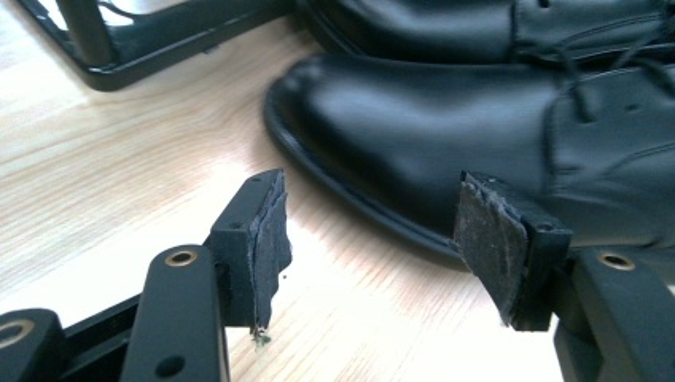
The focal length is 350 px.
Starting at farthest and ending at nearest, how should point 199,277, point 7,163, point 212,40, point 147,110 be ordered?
1. point 212,40
2. point 147,110
3. point 7,163
4. point 199,277

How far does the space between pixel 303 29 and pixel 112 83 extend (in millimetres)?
129

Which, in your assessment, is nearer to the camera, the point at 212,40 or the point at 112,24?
the point at 112,24

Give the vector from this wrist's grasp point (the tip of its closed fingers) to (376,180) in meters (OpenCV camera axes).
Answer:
(0.009, -0.007, 0.059)

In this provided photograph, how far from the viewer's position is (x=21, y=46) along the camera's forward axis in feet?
0.591

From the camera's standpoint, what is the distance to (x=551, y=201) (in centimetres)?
16.5

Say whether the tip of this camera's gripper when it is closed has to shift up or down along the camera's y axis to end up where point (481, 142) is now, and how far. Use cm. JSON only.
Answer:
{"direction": "up", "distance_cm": 2.6}

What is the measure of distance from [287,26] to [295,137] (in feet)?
0.352

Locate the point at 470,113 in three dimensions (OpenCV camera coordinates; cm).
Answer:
(6.6, -3.8, 17.1)

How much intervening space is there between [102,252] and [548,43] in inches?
9.69

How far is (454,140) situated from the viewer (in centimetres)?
16.8

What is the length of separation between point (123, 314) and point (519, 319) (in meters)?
0.083

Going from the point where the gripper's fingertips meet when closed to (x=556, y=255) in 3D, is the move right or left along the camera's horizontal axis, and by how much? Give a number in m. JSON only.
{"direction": "right", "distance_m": 0.035}

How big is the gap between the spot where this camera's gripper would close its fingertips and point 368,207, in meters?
0.067

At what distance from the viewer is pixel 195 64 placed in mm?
207

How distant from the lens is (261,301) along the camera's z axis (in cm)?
8.0

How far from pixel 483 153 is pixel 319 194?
8.7 centimetres

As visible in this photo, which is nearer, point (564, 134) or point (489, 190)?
point (489, 190)

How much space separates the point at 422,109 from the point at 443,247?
0.070 metres

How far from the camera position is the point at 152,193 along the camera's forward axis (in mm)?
167

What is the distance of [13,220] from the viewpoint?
0.479 ft

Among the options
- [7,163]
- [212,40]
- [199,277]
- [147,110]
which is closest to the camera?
[199,277]

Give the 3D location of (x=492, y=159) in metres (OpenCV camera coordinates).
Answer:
(0.075, -0.015, 0.167)

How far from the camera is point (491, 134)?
0.553 ft

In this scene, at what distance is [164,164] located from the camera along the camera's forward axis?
0.175m

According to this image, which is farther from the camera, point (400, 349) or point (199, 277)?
point (400, 349)

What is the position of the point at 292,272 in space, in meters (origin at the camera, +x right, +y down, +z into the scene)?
(-0.023, 0.040, 0.171)
